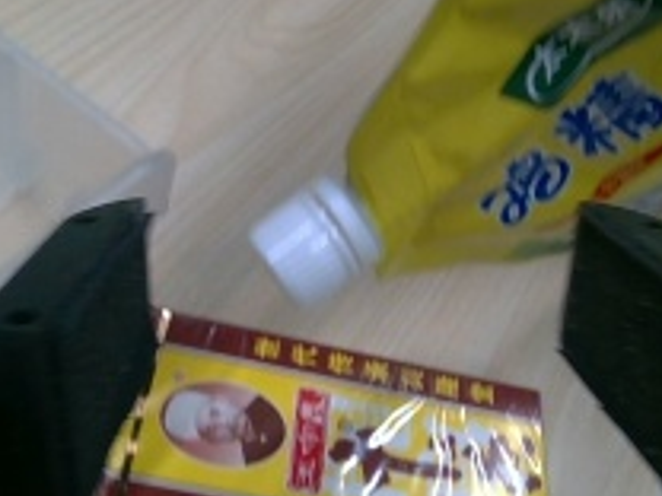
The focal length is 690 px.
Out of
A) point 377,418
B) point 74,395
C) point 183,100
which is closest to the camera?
point 74,395

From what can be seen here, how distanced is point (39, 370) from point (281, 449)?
121 millimetres

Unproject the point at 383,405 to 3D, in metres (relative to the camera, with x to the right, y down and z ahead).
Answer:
(0.015, 0.045, 0.196)

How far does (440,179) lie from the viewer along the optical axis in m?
0.160

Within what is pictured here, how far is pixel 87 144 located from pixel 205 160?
6.3 cm

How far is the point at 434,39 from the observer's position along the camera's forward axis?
146 mm

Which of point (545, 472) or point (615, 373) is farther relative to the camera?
point (545, 472)

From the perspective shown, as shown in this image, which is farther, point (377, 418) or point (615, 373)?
point (377, 418)

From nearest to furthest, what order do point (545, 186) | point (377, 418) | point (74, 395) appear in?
point (74, 395), point (545, 186), point (377, 418)

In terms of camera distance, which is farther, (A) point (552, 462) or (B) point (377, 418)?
(A) point (552, 462)

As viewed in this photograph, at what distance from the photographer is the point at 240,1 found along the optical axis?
305 mm

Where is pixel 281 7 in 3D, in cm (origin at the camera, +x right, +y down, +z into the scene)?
(-2.2, -10.8, 31.0)

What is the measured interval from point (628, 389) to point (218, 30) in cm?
24.6

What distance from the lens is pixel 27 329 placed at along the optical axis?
2.70 inches

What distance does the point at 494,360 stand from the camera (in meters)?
0.241

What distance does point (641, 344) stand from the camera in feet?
0.285

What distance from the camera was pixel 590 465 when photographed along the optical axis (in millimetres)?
230

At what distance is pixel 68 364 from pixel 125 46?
0.751 feet

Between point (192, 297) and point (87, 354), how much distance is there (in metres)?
0.149

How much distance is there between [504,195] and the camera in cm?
17.1

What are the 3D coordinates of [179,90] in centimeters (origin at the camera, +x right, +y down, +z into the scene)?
(-5.9, -6.2, 26.9)

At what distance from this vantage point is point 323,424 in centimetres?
18.9

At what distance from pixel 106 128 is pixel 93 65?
0.299ft
